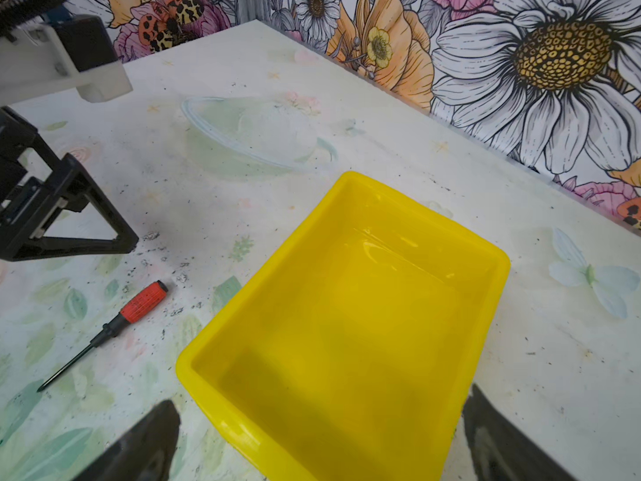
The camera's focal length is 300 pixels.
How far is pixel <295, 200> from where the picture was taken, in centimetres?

That's 38.6 centimetres.

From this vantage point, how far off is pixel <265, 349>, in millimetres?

Maybe 279 millimetres.

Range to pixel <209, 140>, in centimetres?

44.1 centimetres, roughly.

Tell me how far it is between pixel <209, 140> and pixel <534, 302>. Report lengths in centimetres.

The distance is about 46.5 centimetres.

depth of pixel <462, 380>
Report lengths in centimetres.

Looks like 20.6 centimetres.

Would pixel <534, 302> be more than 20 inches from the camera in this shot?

No

